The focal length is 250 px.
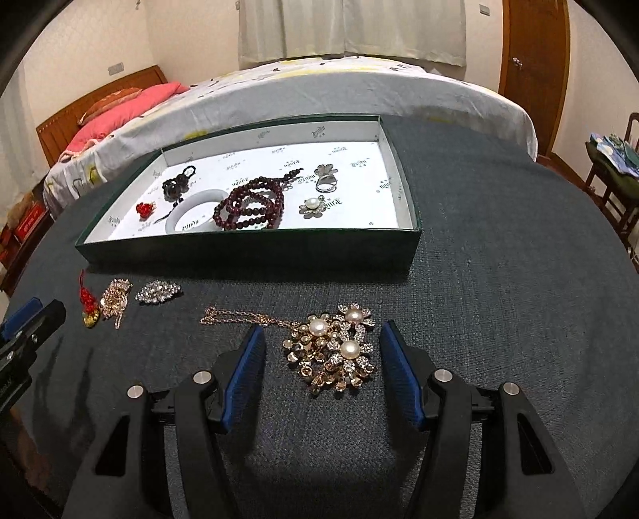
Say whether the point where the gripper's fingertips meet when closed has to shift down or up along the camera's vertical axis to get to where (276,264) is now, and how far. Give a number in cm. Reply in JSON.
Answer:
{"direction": "up", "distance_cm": 3.8}

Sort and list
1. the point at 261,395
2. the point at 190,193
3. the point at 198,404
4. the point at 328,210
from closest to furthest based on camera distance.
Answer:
the point at 198,404, the point at 261,395, the point at 328,210, the point at 190,193

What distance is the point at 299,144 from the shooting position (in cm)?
28.1

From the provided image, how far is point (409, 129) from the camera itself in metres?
0.332

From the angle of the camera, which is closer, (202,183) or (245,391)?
(245,391)

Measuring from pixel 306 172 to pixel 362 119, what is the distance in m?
0.107

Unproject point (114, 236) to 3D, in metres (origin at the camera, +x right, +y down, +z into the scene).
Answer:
(-0.250, -0.037, 0.211)

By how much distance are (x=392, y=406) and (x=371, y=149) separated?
0.257 meters

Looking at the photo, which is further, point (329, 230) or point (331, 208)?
point (331, 208)

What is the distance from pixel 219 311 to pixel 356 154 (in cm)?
21.3

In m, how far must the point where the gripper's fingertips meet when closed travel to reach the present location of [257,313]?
0.042

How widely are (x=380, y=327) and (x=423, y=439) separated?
6.5cm

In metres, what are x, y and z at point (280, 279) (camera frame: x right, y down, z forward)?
(-0.027, 0.007, 0.153)

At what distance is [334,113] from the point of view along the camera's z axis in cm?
42.2

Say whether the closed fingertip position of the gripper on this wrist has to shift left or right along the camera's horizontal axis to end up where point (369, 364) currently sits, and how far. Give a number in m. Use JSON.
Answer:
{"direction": "right", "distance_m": 0.020}

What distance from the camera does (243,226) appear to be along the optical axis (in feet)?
0.568

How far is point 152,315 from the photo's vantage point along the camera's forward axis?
142 millimetres

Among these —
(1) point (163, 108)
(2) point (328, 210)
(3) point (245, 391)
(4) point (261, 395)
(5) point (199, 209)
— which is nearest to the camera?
(3) point (245, 391)

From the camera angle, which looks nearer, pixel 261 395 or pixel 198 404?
pixel 198 404

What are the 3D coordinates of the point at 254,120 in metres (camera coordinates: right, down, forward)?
(-0.153, -0.327, 0.458)

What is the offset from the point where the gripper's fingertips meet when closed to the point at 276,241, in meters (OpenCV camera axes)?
(-0.027, -0.051, 0.005)

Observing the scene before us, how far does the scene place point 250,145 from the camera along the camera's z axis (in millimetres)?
287

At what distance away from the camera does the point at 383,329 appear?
113 mm

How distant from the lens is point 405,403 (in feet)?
0.241

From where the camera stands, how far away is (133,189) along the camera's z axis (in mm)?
247

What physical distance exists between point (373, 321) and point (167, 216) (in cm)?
22.4

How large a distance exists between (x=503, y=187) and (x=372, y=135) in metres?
0.167
